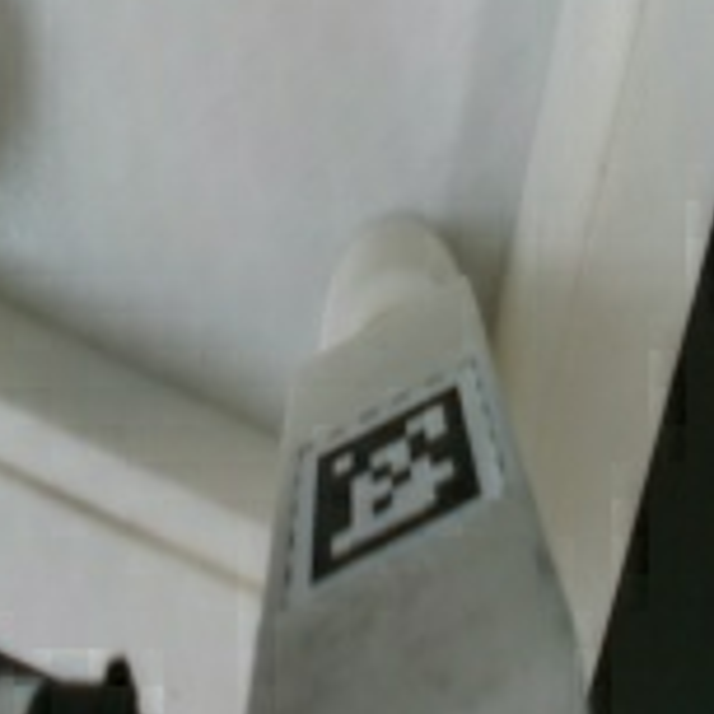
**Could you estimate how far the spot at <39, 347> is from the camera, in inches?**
6.1 inches

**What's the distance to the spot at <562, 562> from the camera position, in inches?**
5.5 inches

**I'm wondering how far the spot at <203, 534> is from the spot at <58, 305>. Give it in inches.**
1.8 inches

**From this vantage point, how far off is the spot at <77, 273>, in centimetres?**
15.8 centimetres

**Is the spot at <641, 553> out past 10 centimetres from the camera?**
yes

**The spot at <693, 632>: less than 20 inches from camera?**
yes

